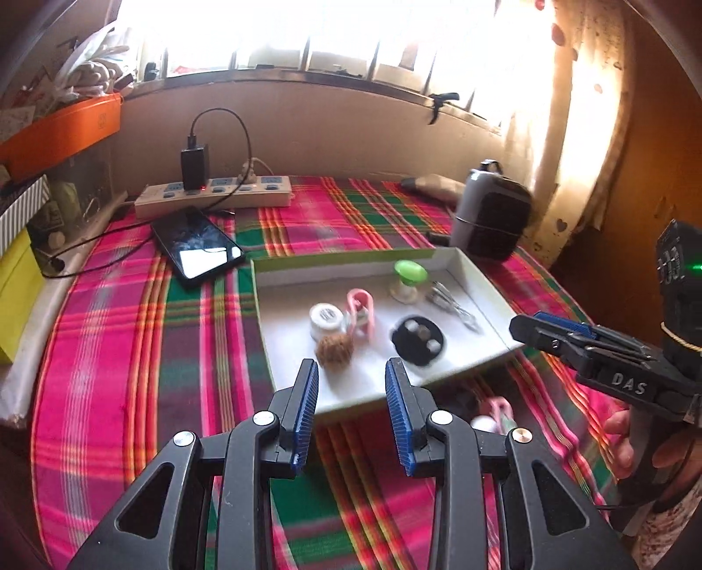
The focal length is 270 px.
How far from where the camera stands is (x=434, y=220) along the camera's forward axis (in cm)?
45.9

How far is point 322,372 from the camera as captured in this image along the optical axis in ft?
0.655

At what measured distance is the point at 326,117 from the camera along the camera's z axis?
455mm

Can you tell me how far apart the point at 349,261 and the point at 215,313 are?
139mm

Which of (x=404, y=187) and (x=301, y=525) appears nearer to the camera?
(x=301, y=525)

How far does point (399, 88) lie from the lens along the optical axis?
0.465 m

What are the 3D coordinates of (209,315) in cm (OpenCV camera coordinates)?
(-12.6, 1.6, 21.6)

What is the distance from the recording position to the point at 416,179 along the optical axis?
52.7 centimetres

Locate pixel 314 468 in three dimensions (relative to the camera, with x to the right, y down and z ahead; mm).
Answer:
(-24, 109, 148)

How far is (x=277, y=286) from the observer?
0.842 feet

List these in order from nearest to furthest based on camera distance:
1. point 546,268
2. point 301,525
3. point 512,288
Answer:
point 301,525 < point 512,288 < point 546,268

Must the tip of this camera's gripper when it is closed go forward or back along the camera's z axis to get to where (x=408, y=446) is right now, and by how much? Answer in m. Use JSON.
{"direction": "back", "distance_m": 0.060}

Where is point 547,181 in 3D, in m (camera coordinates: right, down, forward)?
(0.412, -0.245, 0.420)

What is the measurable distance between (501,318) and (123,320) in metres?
0.385

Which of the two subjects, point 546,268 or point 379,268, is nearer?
point 379,268

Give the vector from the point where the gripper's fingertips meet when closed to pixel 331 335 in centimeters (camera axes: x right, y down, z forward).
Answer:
(-1.4, -0.7, 6.4)

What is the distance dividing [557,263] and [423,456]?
1.166 m

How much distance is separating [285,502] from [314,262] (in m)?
0.203

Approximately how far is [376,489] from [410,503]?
0.026 m

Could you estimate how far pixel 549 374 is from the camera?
0.238 meters

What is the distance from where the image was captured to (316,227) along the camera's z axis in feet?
1.142

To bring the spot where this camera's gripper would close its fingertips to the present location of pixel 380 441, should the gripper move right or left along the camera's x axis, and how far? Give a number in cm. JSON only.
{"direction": "right", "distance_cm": 2.1}

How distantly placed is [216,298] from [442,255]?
255 mm

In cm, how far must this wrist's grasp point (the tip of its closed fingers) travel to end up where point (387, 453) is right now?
8.3

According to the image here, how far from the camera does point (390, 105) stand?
18.42 inches

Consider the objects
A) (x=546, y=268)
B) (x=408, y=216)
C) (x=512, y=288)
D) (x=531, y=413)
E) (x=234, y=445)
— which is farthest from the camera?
(x=546, y=268)

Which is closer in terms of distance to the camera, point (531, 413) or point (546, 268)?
point (531, 413)
